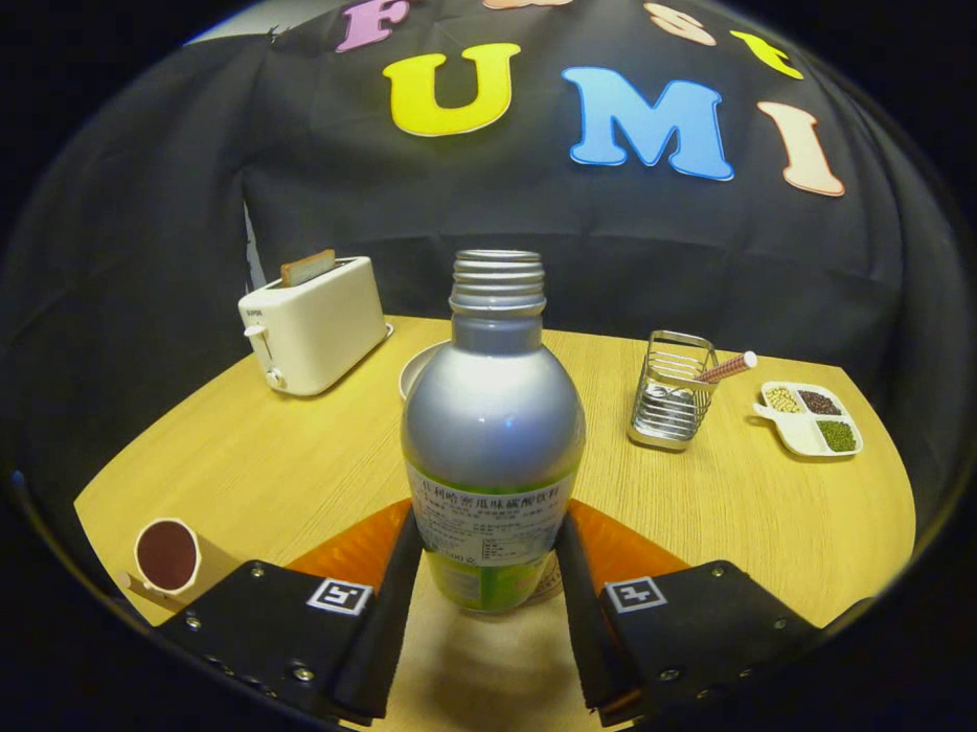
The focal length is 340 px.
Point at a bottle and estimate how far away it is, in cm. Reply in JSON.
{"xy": [496, 419], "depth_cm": 8.7}
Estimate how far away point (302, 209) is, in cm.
70.0
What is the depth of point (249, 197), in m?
0.71
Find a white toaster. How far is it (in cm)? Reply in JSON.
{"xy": [314, 325], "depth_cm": 40.4}
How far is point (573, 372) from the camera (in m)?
0.43
